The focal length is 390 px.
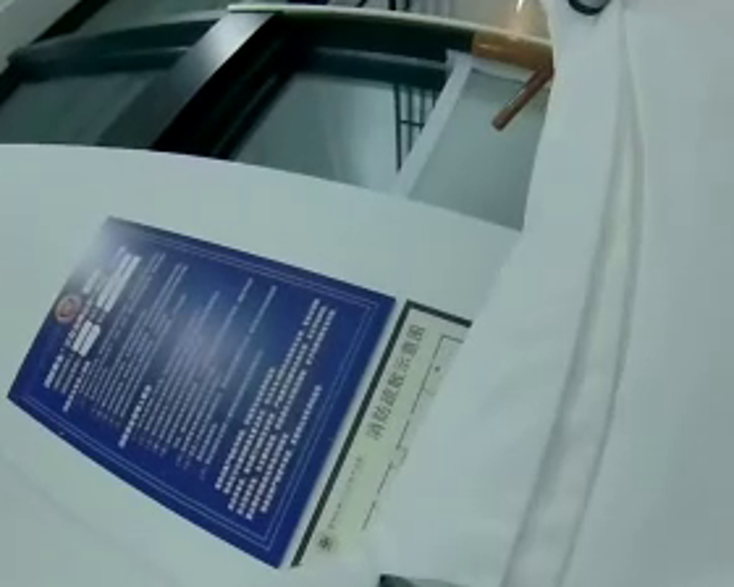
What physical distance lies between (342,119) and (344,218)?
863 millimetres

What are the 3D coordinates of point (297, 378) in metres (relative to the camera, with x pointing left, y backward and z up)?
(0.072, -0.400, -0.087)

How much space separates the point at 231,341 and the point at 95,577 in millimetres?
320

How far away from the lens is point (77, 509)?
359 mm

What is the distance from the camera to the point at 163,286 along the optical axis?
18.77 inches

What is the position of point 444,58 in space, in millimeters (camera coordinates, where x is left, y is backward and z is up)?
(-250, -1284, 794)

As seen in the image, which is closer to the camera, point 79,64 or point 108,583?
point 108,583

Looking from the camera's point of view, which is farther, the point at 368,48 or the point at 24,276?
the point at 368,48

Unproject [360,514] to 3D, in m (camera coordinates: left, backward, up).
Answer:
(0.007, -0.332, -0.206)

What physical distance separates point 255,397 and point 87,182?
524 millimetres

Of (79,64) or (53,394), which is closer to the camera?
(53,394)

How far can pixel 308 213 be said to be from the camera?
1.666ft

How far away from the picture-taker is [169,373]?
0.42 metres

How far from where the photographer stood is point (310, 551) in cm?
31.8

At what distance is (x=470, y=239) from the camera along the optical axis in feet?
1.54

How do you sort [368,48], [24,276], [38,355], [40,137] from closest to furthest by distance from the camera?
1. [38,355]
2. [24,276]
3. [368,48]
4. [40,137]

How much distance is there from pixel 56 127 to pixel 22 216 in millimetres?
1481

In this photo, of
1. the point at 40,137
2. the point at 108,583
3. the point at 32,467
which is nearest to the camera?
the point at 108,583

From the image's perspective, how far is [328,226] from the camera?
0.49 metres

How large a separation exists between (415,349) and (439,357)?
0.084 ft

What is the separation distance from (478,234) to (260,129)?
3.365ft

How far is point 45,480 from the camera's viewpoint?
1.241 ft

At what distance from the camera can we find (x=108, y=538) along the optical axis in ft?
1.12
